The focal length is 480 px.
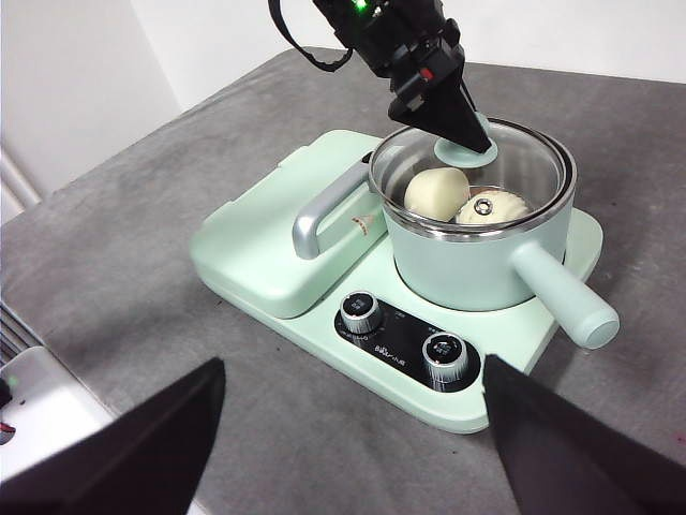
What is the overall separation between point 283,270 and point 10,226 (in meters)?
0.591

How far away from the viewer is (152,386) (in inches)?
19.03

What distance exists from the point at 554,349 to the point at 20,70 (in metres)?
1.417

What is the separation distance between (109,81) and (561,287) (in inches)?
57.67

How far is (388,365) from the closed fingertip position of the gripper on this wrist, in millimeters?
266

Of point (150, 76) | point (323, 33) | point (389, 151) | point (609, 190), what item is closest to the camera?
point (389, 151)

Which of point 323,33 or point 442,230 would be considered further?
point 323,33

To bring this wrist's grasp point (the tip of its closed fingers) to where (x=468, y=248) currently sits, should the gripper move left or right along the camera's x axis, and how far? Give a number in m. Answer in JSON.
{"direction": "right", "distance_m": 0.085}

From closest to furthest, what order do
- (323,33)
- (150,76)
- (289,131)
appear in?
1. (289,131)
2. (323,33)
3. (150,76)

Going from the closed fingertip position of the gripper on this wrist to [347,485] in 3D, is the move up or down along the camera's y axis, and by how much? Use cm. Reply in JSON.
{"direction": "down", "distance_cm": 14.8}

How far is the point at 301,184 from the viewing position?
0.529 m

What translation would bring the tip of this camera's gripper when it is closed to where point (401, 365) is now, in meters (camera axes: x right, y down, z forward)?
(0.038, 0.056, 0.255)

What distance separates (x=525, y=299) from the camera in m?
0.398

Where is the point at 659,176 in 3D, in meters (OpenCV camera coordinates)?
(0.349, -0.090, 0.550)

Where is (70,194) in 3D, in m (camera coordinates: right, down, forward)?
(-0.466, -0.102, 0.806)

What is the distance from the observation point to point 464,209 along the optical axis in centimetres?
39.8

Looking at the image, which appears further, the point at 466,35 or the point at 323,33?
the point at 323,33

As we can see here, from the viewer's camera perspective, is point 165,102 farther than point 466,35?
Yes

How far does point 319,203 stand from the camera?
1.443 ft

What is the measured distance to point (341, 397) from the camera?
432 millimetres

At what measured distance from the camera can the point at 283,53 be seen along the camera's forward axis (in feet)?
3.558

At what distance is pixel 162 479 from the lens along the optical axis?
0.297ft

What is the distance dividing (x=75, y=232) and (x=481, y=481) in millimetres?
651

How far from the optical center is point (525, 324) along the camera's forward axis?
0.385 metres

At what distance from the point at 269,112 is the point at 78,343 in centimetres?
51.5

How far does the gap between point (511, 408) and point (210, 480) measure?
370 millimetres

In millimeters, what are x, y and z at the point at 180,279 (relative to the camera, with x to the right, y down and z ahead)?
(-210, 29, 594)
